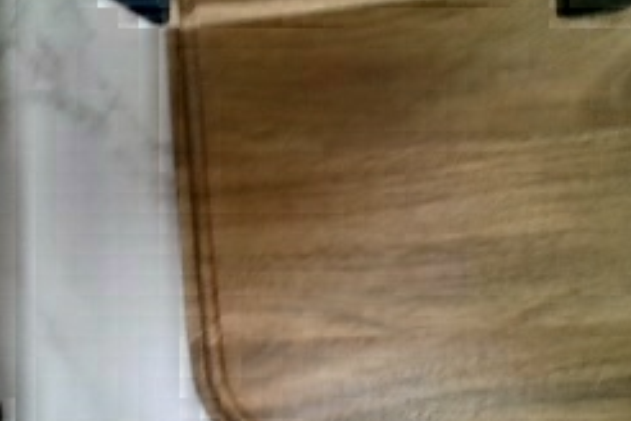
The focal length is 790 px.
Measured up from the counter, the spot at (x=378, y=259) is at 0.6 in.
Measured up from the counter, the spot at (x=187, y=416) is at 0.0 in.
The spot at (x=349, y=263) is 0.6 in above the counter.
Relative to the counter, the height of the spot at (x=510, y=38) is 0.6 in.
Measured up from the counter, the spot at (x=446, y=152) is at 0.6 in.
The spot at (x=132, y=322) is 0.0 in above the counter.
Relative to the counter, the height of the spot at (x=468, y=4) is 0.6 in.
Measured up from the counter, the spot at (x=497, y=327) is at 0.6 in.
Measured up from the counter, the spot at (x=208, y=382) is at 0.6 in.
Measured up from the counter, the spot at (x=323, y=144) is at 0.6 in.
